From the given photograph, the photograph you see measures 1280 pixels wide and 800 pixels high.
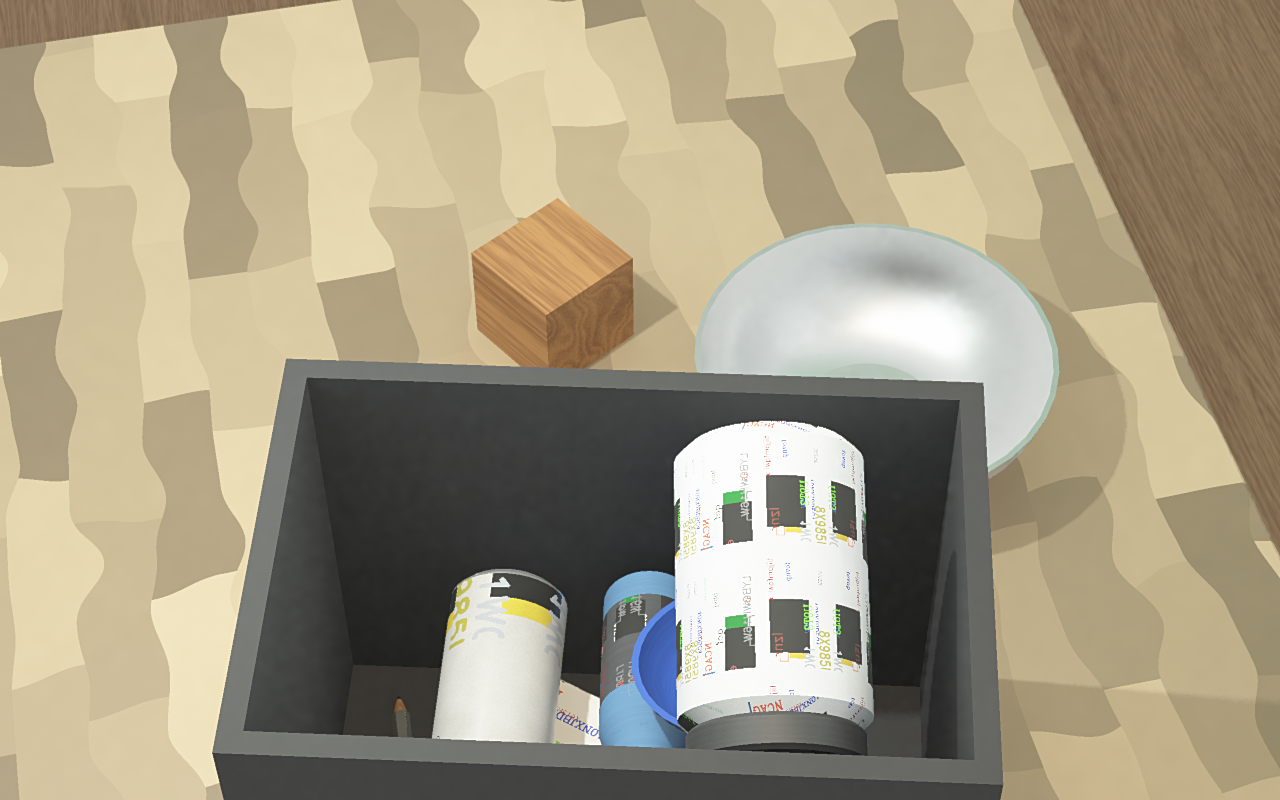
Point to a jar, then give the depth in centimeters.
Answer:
(772, 591), 99.2 centimeters

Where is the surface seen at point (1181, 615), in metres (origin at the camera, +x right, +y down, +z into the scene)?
(0.272, 0.108, 1.270)

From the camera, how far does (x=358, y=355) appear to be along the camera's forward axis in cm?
138.6

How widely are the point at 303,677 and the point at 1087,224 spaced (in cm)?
57.4

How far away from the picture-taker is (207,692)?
124.4 centimetres

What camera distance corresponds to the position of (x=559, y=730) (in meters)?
1.14

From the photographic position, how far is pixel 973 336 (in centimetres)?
136.6

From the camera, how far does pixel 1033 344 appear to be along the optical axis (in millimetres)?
1334

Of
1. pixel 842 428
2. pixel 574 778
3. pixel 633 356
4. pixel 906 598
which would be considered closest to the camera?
pixel 574 778

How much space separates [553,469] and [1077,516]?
32.6 cm

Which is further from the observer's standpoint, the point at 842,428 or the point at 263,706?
the point at 842,428

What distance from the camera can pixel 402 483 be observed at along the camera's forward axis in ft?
3.73

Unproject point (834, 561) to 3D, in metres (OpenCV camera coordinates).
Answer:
(0.077, 0.064, 1.005)

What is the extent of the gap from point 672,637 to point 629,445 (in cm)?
8.7

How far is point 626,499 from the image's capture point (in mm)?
1138

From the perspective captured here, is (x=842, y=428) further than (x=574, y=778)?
Yes

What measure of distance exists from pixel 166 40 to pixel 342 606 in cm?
49.4

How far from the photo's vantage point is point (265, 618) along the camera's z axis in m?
1.01
